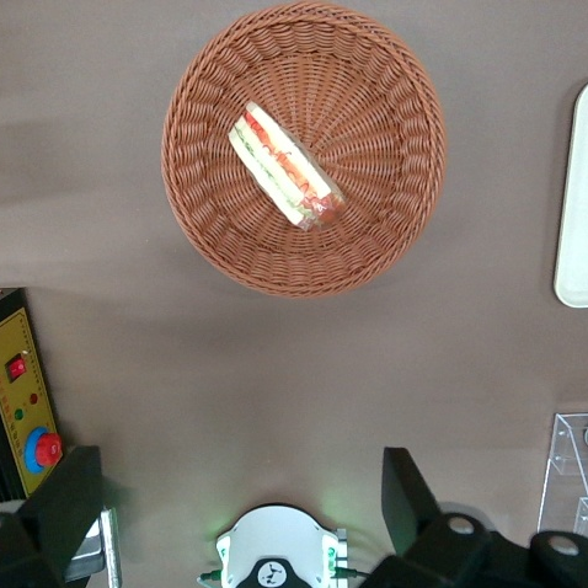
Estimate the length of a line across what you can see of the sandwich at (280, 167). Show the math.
True size ≈ 5.4 cm
Edge pixels: (260, 186), (302, 149)
Apparent size = √((302 − 260)² + (186 − 149)²) = 56 px
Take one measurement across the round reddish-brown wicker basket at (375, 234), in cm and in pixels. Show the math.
True size ≈ 28.9 cm
Edge pixels: (161, 148), (444, 148)
Apparent size = 444 − 161 = 283 px
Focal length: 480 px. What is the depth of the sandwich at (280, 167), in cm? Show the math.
Depth = focal length × true size ÷ apparent size = 480 × 5.4 ÷ 56 = 46.3 cm
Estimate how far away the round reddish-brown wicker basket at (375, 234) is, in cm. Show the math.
Depth = focal length × true size ÷ apparent size = 480 × 28.9 ÷ 283 = 49.0 cm
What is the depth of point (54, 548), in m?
0.117
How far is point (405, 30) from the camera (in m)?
0.494
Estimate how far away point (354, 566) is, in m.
0.761
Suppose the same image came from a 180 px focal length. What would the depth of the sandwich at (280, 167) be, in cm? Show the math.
Depth = focal length × true size ÷ apparent size = 180 × 5.4 ÷ 56 = 17.4 cm
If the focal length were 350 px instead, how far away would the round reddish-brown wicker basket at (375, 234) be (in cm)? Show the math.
Depth = focal length × true size ÷ apparent size = 350 × 28.9 ÷ 283 = 35.7 cm
